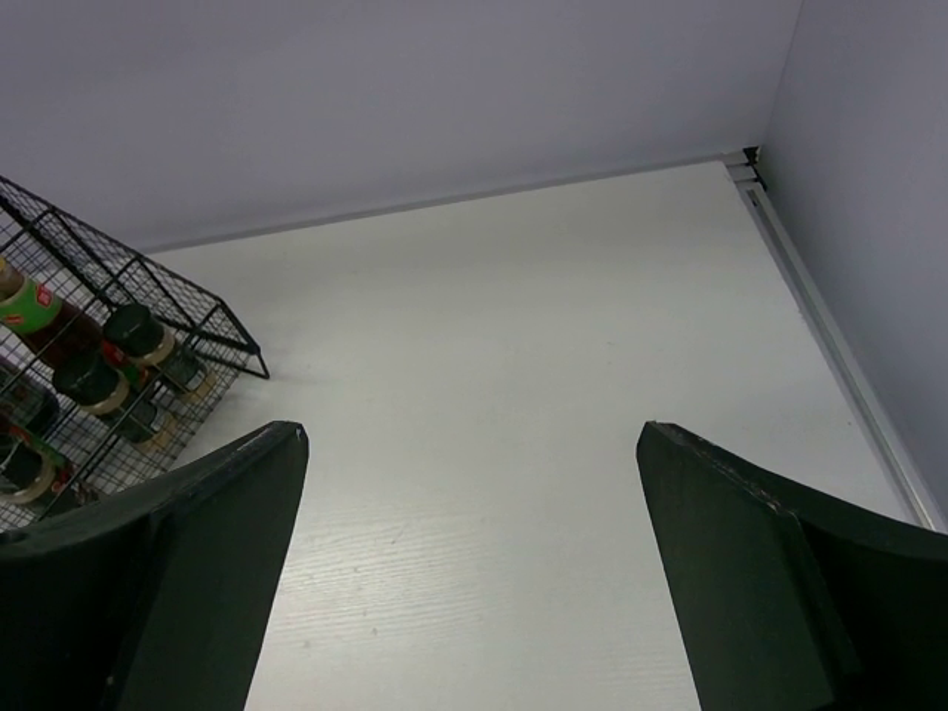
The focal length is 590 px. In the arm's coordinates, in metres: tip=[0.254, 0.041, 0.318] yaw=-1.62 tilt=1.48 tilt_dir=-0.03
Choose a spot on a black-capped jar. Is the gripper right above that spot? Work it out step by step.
Black-capped jar: pixel (150, 344)
Spot straight below the gripper: (544, 647)
Offset right in the picture ≈ -0.301 m
Offset up in the picture ≈ 0.210 m
Picture right, in the arm's axes = (cos(yaw), sin(yaw)) = (cos(-1.62), sin(-1.62)) = (-0.049, -0.999)
Picture up, in the arm's axes = (-sin(yaw), cos(yaw)) = (0.999, -0.049)
Move = offset right * picture right + offset up * picture up = -0.301 * (-0.049, -0.999) + 0.210 * (0.999, -0.049) = (0.225, 0.290) m
Goal = tip + move = (0.254, 0.041) + (0.225, 0.290) = (0.479, 0.331) m
Distance to move = sqrt(0.225^2 + 0.290^2) = 0.367 m
Lined up (within 0.02 m)? 0.367 >= 0.02, so no
